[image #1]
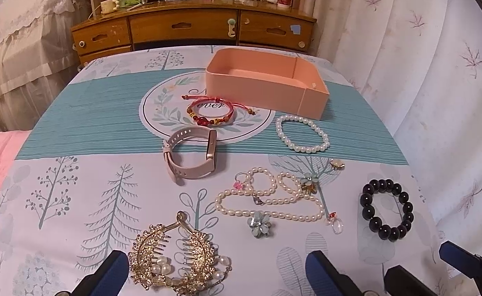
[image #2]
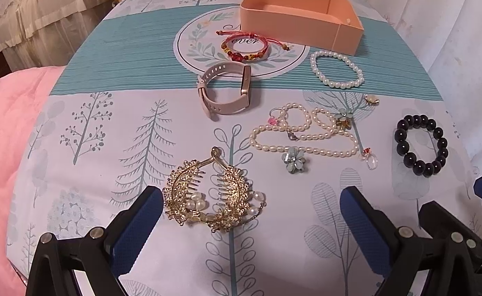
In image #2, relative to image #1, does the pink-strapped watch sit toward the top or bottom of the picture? Top
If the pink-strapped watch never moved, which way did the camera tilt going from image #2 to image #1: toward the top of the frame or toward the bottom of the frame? Toward the top of the frame
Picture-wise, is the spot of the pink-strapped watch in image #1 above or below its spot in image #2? Below
